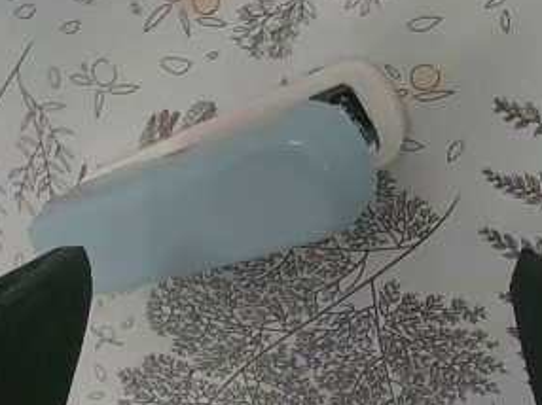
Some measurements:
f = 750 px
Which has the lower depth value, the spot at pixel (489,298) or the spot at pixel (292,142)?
the spot at pixel (292,142)
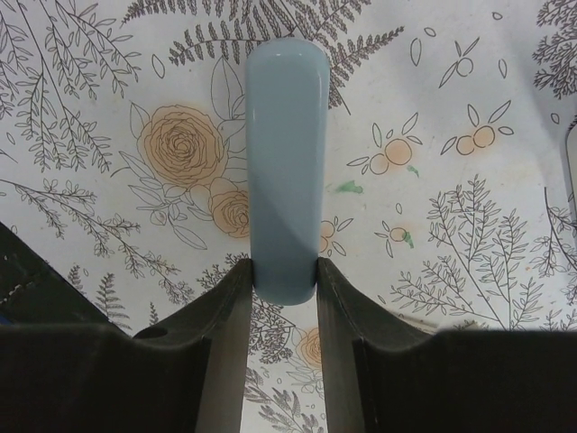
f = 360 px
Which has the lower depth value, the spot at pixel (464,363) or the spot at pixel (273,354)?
the spot at pixel (464,363)
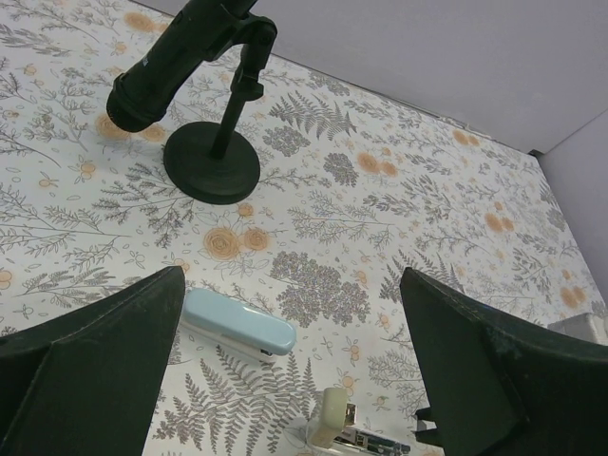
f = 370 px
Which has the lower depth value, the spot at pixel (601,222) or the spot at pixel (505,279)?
the spot at pixel (505,279)
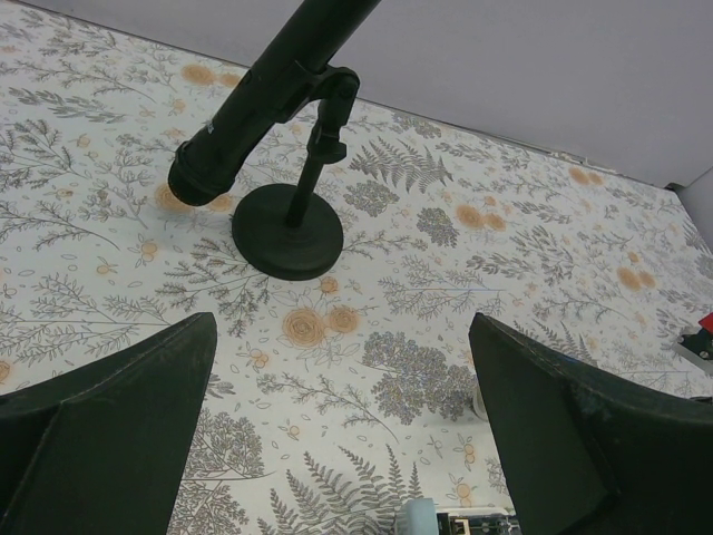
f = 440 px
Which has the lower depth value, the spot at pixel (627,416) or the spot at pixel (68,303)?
the spot at pixel (627,416)
